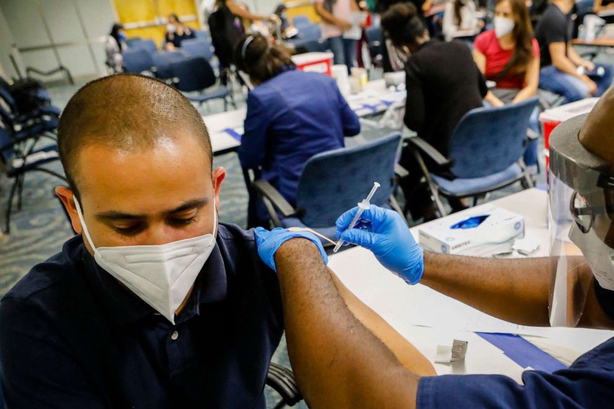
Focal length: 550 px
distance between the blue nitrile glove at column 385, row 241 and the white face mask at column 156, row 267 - 31.9 cm
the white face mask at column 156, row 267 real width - 14.6 cm
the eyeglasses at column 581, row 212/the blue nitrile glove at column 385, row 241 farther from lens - the blue nitrile glove
